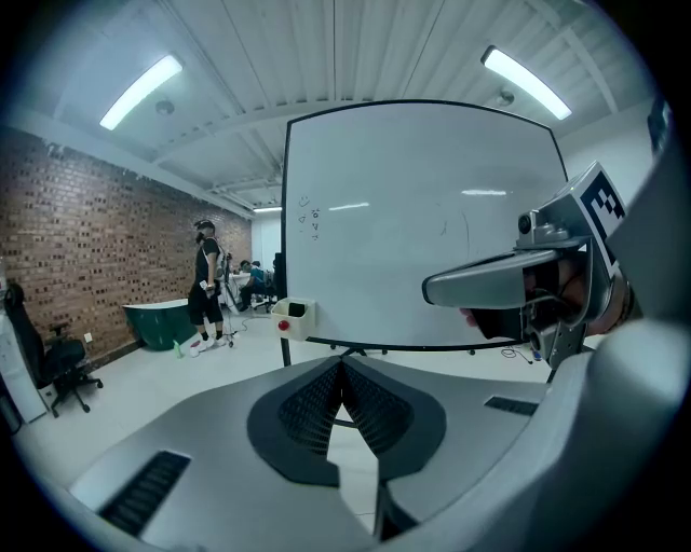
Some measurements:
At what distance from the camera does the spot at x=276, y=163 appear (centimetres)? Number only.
256.1
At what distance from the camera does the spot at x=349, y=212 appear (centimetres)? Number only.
50.2
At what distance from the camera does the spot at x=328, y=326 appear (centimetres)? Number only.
54.8
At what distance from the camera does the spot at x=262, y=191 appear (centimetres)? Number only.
344.3
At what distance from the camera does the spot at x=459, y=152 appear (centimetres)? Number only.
40.0
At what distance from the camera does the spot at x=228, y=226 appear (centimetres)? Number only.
353.9
